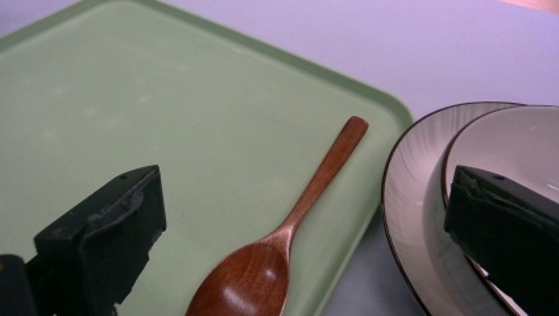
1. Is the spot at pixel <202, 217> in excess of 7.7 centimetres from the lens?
yes
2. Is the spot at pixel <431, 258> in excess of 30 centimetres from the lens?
no
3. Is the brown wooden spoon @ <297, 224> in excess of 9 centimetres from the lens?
yes
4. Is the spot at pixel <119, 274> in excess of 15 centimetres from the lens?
no
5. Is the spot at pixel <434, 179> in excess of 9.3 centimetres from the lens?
yes
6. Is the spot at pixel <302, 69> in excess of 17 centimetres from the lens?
yes
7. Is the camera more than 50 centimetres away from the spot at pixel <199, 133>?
no
